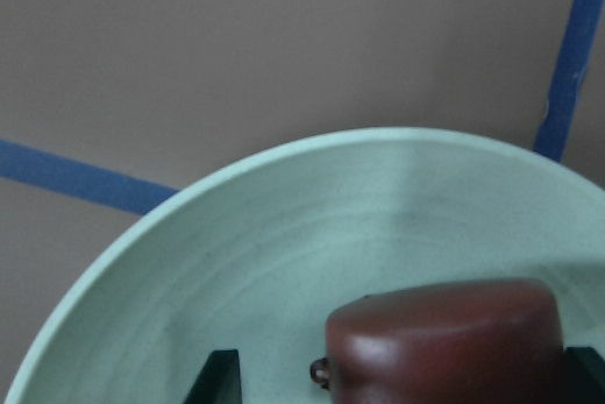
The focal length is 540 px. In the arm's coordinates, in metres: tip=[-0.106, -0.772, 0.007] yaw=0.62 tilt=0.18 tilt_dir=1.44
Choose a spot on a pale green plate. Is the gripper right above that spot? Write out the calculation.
Pale green plate: at (315, 224)
Spot straight below the gripper: (398, 361)
Gap right in the picture ≈ -0.025 m
Gap up in the picture ≈ 0.042 m
Picture right, in the arm's axes = (cos(yaw), sin(yaw)) = (cos(0.62), sin(0.62)) = (0.814, 0.581)
Picture up, in the arm's axes = (-sin(yaw), cos(yaw)) = (-0.581, 0.814)
Move = gap right × picture right + gap up × picture up = -0.025 × (0.814, 0.581) + 0.042 × (-0.581, 0.814) = (-0.045, 0.020) m
New position = tip + move = (-0.106, -0.772) + (-0.045, 0.020) = (-0.151, -0.752) m
Distance to move = √((-0.045)² + 0.020²) = 0.049 m
Lined up (within 0.02 m)? 0.049 ≥ 0.02, so no
